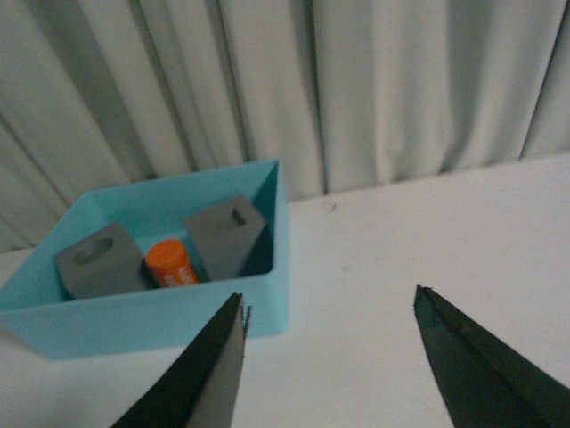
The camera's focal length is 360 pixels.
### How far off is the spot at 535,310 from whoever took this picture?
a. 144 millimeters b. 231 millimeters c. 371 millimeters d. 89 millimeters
c. 371 millimeters

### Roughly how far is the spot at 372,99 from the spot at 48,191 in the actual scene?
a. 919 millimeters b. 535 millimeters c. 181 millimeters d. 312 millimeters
b. 535 millimeters

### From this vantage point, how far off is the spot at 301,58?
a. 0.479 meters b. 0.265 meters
a. 0.479 meters

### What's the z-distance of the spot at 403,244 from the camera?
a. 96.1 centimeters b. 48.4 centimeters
b. 48.4 centimeters

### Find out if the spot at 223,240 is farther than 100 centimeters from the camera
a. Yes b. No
b. No

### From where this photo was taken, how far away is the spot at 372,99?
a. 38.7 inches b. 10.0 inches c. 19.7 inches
c. 19.7 inches

